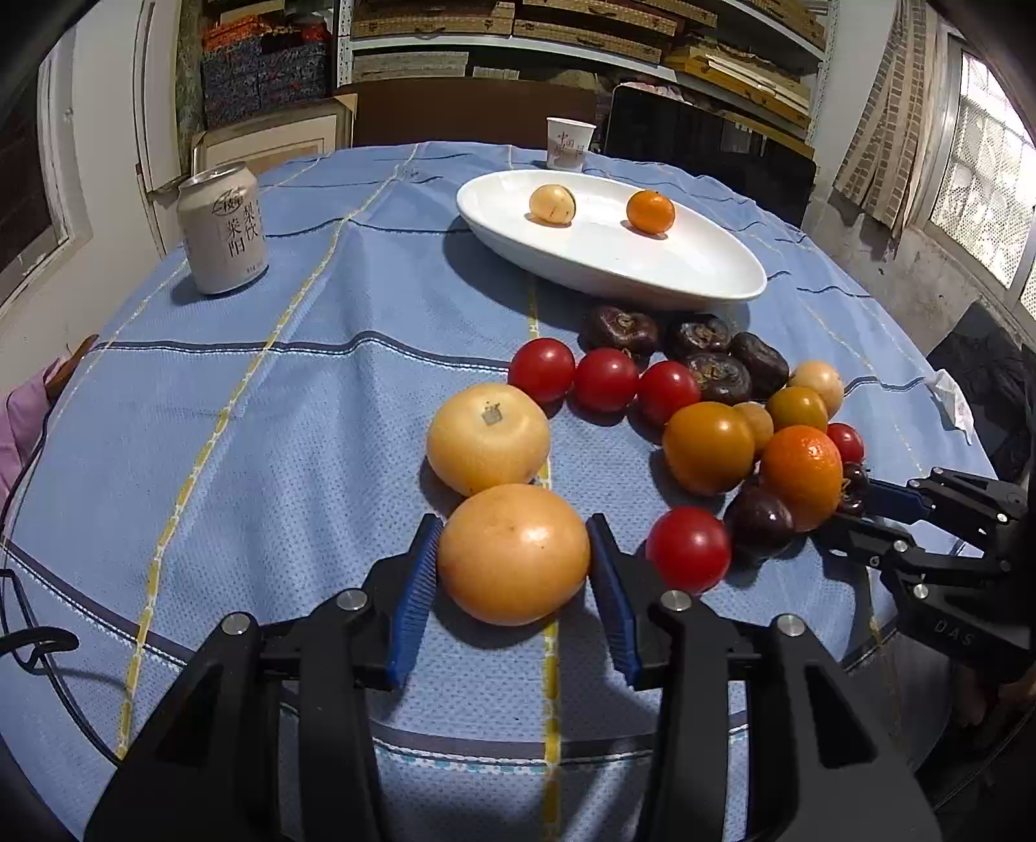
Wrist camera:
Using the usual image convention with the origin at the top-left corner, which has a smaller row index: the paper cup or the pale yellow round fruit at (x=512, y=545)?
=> The paper cup.
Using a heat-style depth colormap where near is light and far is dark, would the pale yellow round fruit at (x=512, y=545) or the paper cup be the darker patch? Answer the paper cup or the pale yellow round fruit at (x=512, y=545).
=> The paper cup.
